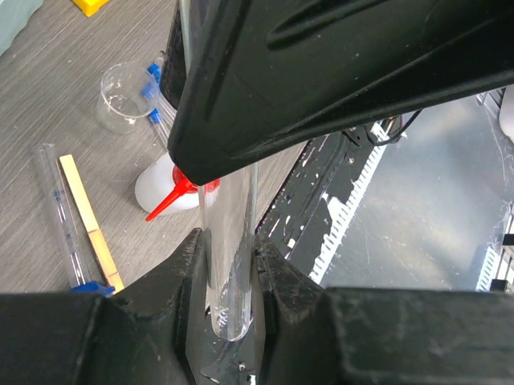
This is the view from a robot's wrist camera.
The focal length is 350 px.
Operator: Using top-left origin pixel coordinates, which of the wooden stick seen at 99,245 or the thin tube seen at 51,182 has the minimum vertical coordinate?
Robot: the thin tube
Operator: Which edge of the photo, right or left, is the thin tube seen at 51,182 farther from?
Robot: right
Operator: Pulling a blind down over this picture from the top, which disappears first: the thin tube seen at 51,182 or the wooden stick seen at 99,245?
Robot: the thin tube
